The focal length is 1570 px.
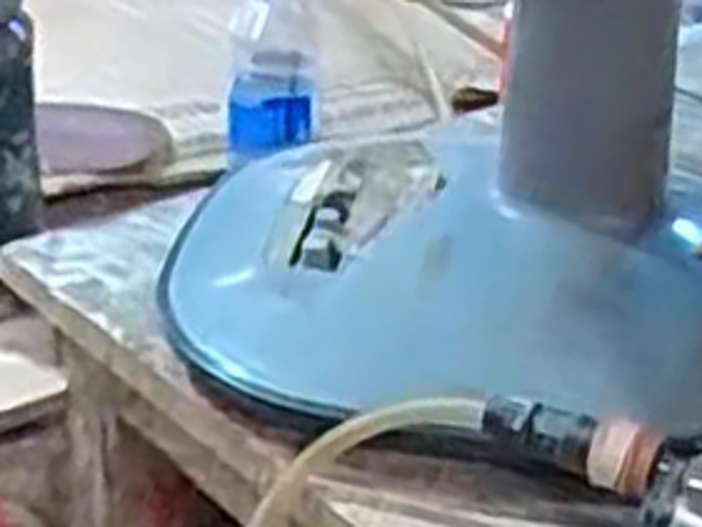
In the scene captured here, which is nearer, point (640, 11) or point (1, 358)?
point (640, 11)

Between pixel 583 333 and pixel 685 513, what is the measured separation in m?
0.170

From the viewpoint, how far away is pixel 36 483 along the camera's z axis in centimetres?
140.5

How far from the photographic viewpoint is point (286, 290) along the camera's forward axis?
2.640ft

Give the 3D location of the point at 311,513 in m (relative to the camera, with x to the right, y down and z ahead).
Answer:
(-0.017, 0.113, 0.725)

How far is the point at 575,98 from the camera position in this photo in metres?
0.794

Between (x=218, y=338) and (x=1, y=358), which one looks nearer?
(x=218, y=338)

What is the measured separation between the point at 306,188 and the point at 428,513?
0.831 ft

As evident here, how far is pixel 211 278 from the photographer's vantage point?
2.660 feet

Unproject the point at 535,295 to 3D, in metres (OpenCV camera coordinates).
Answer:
(0.091, 0.016, 0.771)

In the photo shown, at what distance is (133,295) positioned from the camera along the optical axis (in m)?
0.886

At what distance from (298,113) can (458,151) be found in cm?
14.3

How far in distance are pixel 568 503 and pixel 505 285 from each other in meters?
0.120

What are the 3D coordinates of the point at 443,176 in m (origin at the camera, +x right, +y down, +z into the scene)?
(0.054, -0.051, 0.909)

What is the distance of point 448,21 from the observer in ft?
4.399

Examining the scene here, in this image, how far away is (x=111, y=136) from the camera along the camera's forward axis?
127.5 centimetres

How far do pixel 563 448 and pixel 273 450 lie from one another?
6.00 inches

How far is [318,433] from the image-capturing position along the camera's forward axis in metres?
0.726

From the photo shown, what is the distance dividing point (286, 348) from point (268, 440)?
4.5cm

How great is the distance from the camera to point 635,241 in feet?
2.604
